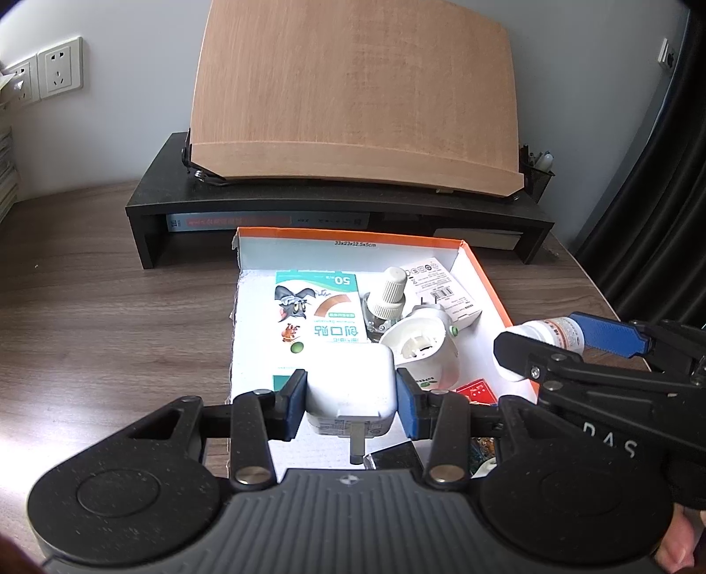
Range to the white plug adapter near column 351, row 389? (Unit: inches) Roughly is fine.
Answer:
5
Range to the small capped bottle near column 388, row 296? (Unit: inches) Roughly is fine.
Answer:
9
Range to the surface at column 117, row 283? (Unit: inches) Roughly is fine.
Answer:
11
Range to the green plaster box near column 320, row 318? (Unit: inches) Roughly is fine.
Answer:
10
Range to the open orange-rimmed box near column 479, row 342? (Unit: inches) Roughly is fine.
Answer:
11
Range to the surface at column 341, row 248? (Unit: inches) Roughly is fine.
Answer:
12
